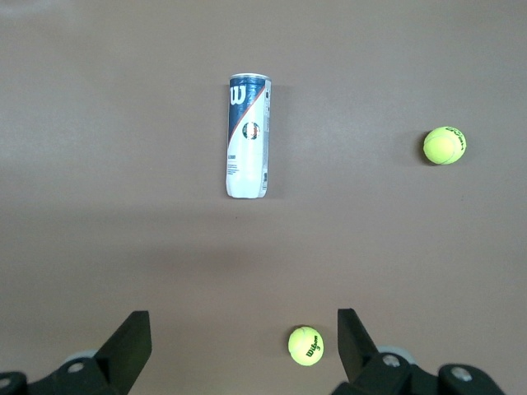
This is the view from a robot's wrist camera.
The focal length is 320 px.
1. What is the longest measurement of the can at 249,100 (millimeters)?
209 mm
